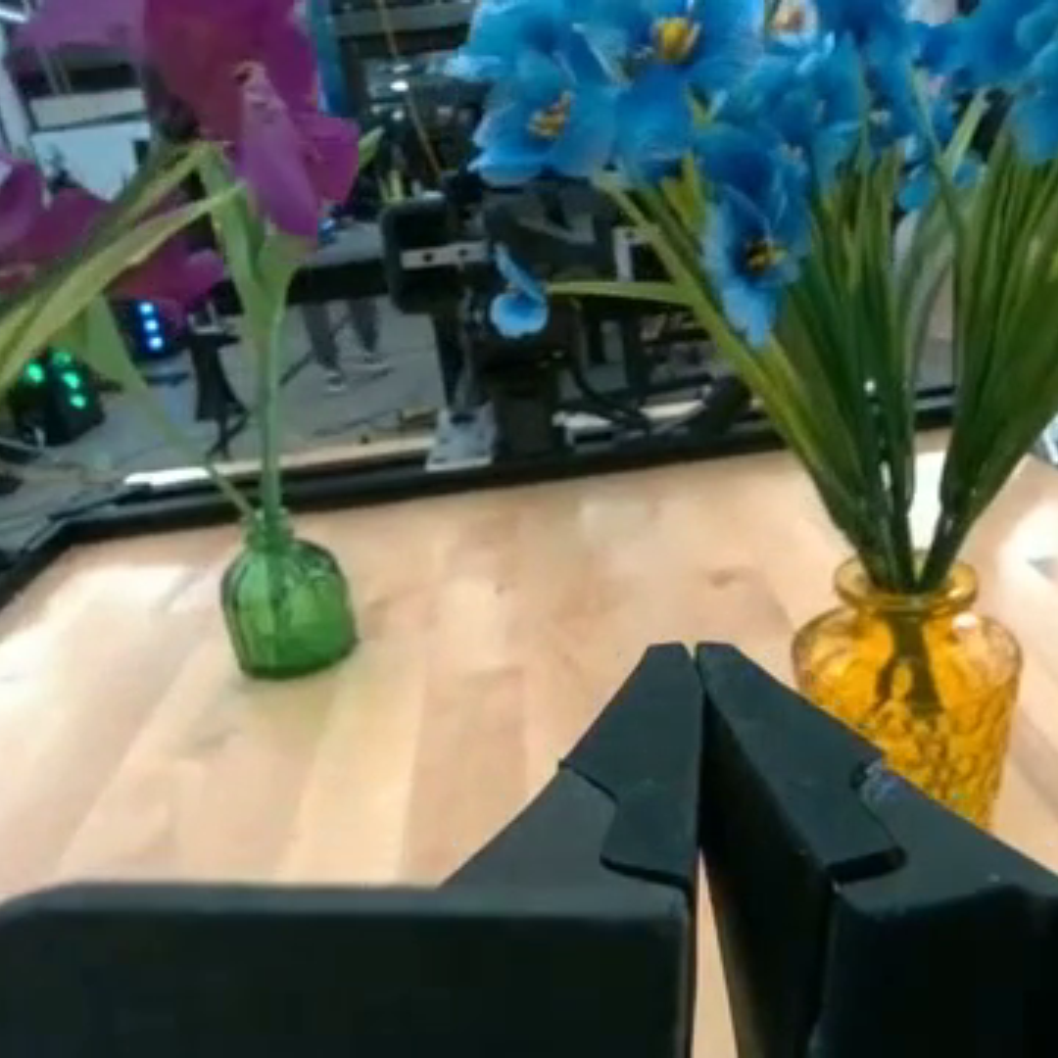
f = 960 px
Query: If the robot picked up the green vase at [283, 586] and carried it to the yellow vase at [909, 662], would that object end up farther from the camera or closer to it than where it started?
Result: Closer
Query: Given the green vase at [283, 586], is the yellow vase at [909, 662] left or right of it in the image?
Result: Right
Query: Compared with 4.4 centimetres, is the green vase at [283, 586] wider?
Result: Yes
